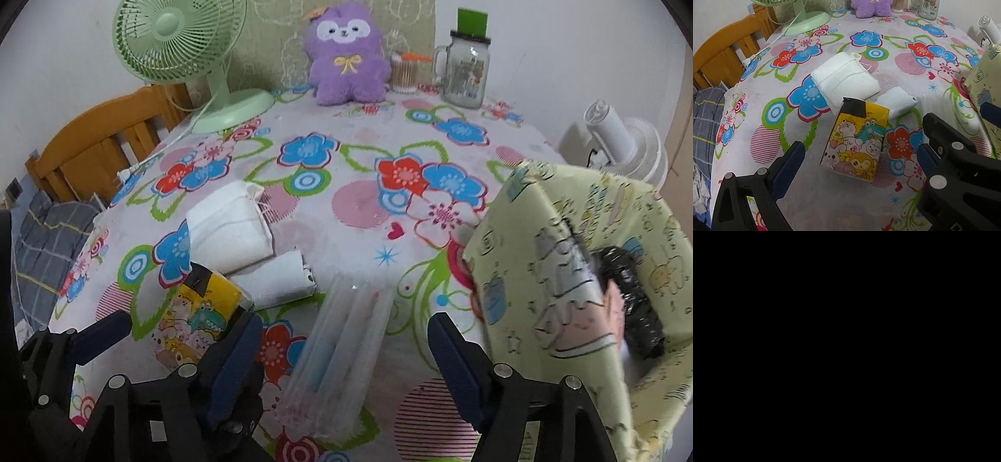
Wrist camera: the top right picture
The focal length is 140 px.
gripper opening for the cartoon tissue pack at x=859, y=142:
49 millimeters
